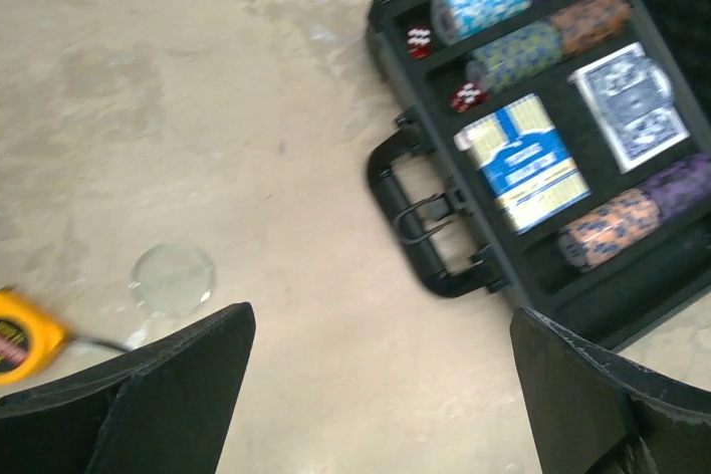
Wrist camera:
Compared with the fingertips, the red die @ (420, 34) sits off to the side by 0.02 m to the right.
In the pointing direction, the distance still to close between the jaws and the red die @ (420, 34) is 0.27 m.
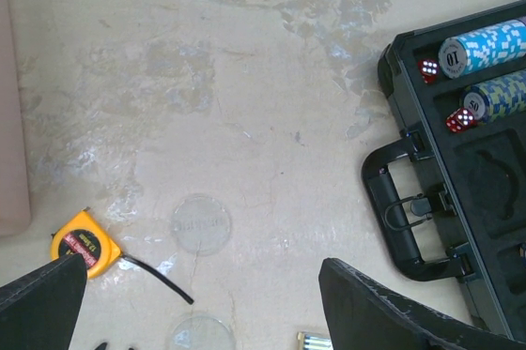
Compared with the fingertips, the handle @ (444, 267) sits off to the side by 0.22 m to the right.
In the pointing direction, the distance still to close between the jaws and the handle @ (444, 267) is 0.12 m.
